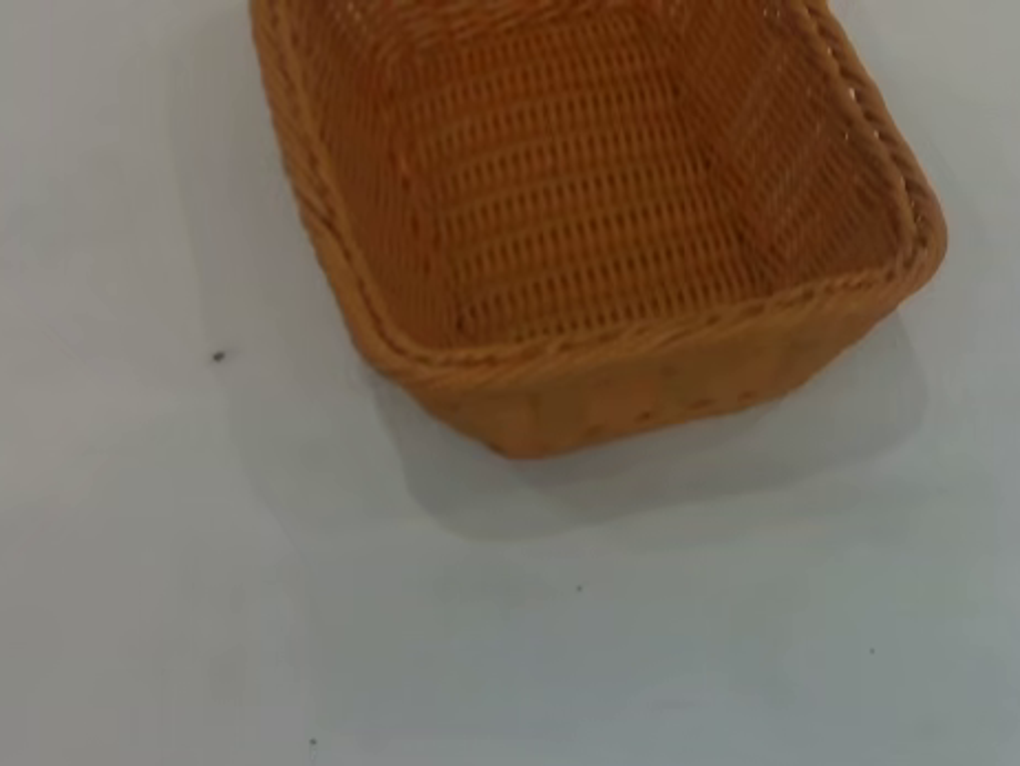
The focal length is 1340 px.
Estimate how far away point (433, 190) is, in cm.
55.8
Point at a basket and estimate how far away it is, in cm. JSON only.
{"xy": [599, 219], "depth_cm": 55.3}
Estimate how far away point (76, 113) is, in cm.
58.3
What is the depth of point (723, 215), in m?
0.55
